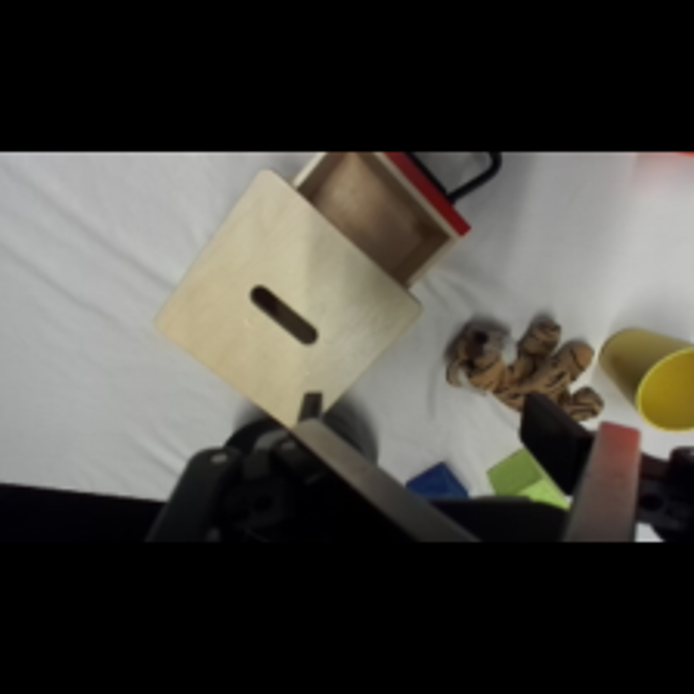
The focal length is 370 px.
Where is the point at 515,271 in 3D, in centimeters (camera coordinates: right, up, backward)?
(16.5, 7.9, -36.8)

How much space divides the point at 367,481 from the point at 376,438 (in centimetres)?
37.2

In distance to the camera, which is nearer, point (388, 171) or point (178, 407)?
point (388, 171)

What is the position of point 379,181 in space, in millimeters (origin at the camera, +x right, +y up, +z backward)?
(29, 158, -346)

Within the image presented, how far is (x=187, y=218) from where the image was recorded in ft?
1.224

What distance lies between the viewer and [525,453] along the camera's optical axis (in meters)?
0.430

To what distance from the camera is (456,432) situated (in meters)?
0.437

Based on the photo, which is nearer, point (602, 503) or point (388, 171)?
point (602, 503)

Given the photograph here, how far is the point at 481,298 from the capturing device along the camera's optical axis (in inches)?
14.97

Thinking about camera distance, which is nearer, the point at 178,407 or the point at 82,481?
the point at 178,407

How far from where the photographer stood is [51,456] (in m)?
0.495

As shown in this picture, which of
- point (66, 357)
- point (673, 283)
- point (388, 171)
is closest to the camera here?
point (388, 171)

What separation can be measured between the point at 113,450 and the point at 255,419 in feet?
0.658

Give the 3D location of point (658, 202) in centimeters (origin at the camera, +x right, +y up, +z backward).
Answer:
(28.0, 13.5, -33.9)

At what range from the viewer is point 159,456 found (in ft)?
1.580

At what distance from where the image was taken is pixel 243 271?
0.277 metres

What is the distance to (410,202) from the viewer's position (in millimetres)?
312

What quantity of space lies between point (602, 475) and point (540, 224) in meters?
0.328

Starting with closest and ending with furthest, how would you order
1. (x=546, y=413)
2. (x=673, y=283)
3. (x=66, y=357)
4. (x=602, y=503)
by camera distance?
(x=602, y=503) → (x=546, y=413) → (x=673, y=283) → (x=66, y=357)

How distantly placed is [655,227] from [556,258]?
0.289 feet

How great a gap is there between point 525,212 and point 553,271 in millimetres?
64

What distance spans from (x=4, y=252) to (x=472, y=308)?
49.6 centimetres

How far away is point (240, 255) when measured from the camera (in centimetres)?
27.3
